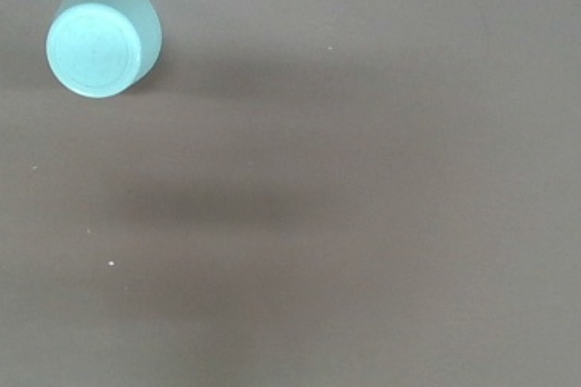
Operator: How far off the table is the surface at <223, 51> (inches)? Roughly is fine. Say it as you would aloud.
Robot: Zero inches.
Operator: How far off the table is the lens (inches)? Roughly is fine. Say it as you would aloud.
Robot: Eighteen inches.
